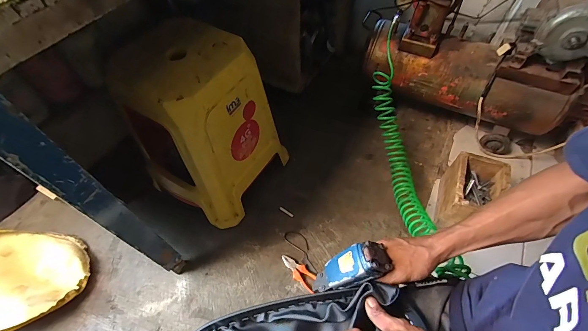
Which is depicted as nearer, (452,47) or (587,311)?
(587,311)

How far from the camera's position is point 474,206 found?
0.779m

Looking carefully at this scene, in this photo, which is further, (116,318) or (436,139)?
(436,139)

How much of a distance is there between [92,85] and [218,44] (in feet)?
1.217

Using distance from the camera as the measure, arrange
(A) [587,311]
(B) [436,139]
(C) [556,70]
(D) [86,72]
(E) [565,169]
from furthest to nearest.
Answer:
(B) [436,139], (C) [556,70], (D) [86,72], (E) [565,169], (A) [587,311]

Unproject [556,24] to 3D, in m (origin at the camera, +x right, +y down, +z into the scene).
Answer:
(0.671, -0.361, 0.741)

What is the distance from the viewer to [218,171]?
2.436ft

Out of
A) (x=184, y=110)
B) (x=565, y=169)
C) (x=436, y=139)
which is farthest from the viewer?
(x=436, y=139)

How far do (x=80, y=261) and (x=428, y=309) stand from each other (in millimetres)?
918

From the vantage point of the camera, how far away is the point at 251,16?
0.997 meters

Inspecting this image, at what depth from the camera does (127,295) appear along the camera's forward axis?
0.820 metres

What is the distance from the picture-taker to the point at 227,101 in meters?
0.667

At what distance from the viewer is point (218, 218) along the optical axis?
2.975 ft

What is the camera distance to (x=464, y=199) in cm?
79.2

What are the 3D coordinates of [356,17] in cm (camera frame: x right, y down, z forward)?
(26.6, -63.2, 123.8)

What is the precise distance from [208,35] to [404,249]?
62.3cm

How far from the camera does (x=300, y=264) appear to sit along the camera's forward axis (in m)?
0.861

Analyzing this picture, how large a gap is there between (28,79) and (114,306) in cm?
61.1

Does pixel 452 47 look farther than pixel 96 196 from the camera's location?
Yes

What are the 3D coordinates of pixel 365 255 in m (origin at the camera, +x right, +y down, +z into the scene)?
(0.100, 0.126, 0.406)

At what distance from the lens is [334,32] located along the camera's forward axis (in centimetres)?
125.2

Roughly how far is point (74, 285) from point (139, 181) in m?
0.354

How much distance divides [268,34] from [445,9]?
570mm
